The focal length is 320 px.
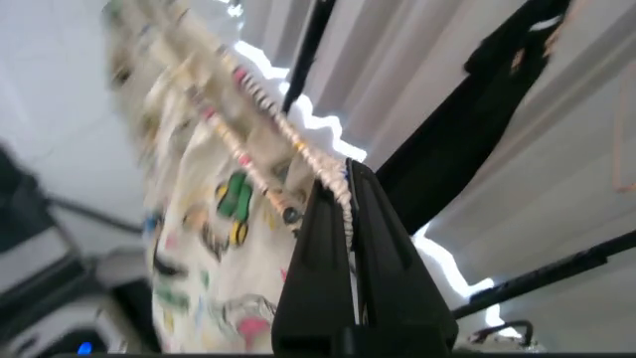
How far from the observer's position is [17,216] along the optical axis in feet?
1.574

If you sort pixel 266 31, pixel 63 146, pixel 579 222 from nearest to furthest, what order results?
pixel 579 222 → pixel 63 146 → pixel 266 31

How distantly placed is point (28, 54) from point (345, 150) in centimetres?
132.9

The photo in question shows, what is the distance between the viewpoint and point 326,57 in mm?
1306

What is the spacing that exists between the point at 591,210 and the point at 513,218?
202 mm

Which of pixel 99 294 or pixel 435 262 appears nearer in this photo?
pixel 99 294

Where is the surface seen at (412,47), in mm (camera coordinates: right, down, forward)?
(318, -434, 1067)

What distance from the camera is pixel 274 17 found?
57.25 inches

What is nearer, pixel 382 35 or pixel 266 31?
pixel 382 35

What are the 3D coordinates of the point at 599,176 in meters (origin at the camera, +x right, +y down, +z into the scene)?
(0.713, -0.003, 0.801)

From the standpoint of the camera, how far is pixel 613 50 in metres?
0.706

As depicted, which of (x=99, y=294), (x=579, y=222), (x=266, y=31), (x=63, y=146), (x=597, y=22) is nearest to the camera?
(x=99, y=294)

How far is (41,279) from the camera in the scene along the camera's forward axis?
45.9cm

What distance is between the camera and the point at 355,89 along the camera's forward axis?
1.305 meters

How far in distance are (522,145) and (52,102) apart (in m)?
1.588

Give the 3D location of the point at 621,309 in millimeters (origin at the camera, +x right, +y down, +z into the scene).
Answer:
(820, 356, 855)

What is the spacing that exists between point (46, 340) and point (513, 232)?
1.156 m

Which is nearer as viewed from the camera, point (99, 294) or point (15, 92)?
point (99, 294)

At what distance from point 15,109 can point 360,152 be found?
1286mm

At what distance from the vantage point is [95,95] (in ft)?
4.040

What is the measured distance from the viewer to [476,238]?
3.667 feet

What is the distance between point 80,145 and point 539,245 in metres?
1.534

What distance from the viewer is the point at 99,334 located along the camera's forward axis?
1.452 feet
